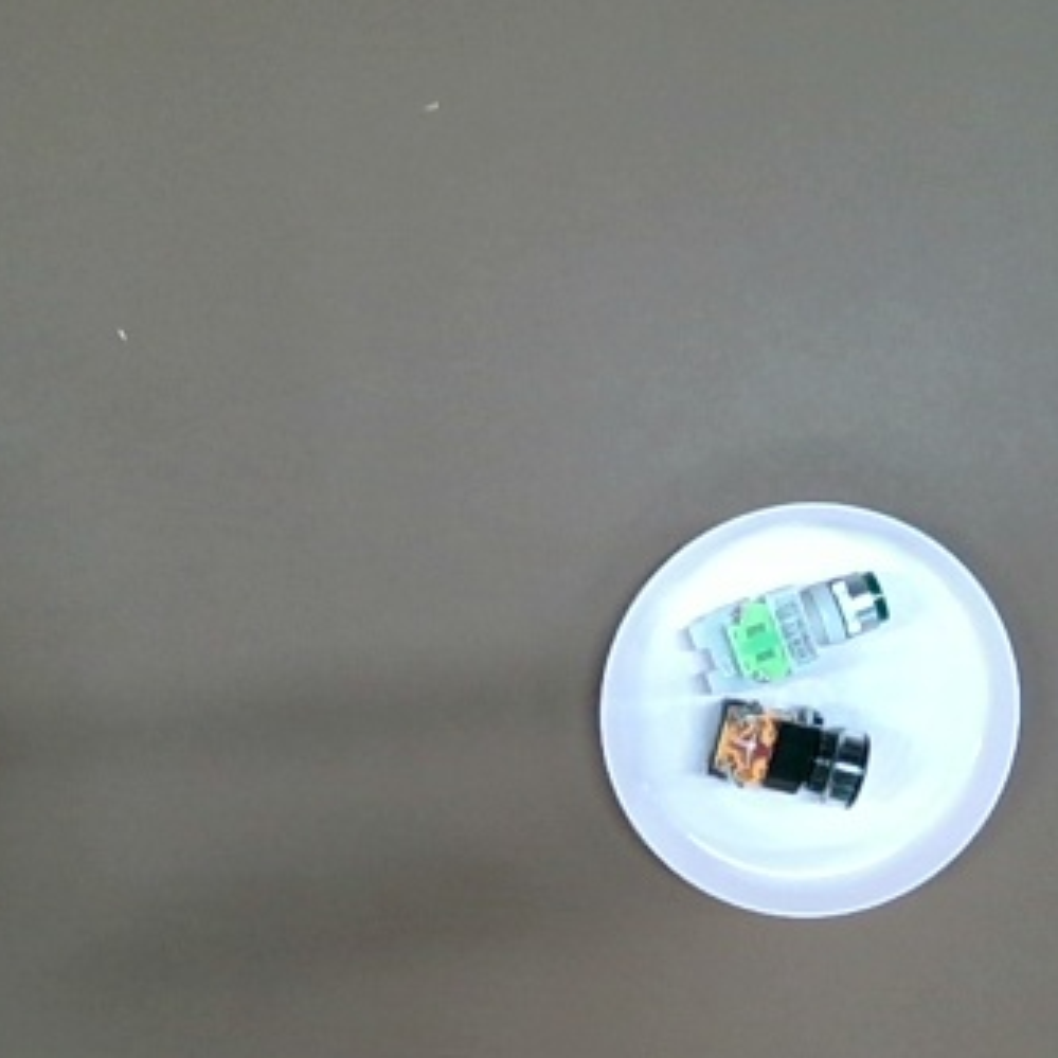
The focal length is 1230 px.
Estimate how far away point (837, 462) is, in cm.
54.0
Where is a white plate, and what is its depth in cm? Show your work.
Location: (929, 681)
Endpoints: (602, 710), (1018, 710)
Apparent span = 1018 − 602 = 416 px
Real span ≈ 18.4 cm
Distance = focal length × real span ÷ apparent span = 1230 × 18.4 ÷ 416 = 54.4 cm
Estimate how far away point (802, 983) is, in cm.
57.6
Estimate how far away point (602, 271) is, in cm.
52.8
